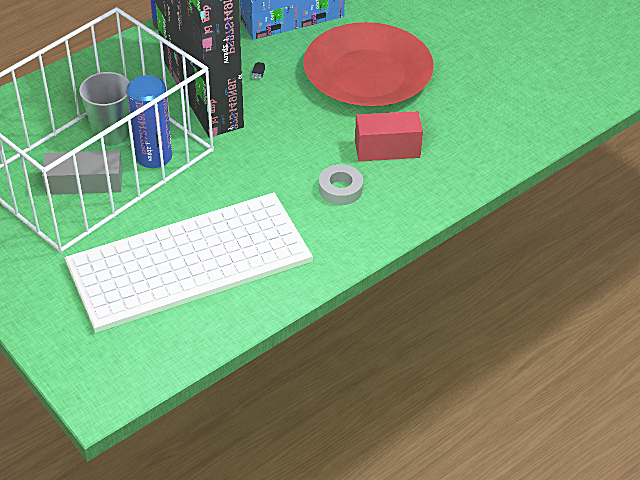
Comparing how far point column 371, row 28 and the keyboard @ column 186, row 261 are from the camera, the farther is point column 371, row 28.
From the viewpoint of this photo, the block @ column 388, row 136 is 1.75 m away.
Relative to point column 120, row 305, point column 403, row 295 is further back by 0.86 m.
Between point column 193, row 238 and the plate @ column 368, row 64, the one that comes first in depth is point column 193, row 238.
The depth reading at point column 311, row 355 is 2.33 m.
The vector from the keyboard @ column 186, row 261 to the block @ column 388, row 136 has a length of 0.35 m.
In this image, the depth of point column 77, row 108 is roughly 1.82 m.
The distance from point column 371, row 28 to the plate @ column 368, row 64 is 0.07 m.
